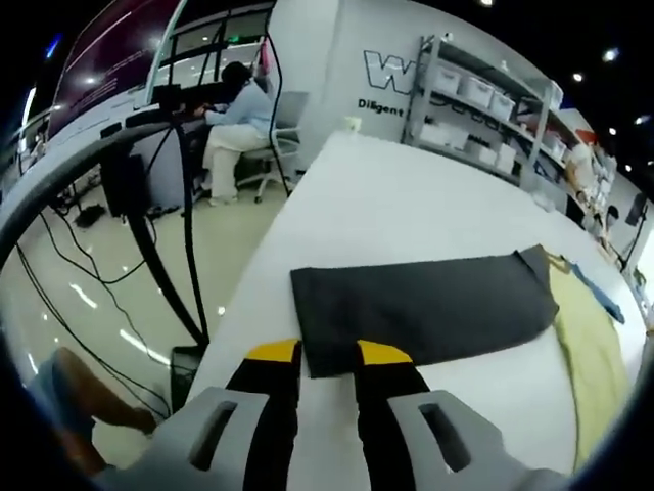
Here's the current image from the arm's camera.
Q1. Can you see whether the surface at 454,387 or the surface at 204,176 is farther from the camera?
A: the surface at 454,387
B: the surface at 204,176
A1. B

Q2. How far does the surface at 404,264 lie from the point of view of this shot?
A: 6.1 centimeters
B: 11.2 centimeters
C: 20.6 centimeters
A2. C

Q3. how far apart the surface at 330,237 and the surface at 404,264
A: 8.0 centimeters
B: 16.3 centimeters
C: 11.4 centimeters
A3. A

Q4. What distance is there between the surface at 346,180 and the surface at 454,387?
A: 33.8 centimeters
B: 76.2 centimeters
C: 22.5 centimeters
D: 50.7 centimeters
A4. A

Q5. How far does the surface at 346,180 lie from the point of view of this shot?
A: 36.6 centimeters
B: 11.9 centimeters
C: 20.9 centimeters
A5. A

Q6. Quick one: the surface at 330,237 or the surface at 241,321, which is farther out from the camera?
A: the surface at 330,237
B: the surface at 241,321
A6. A

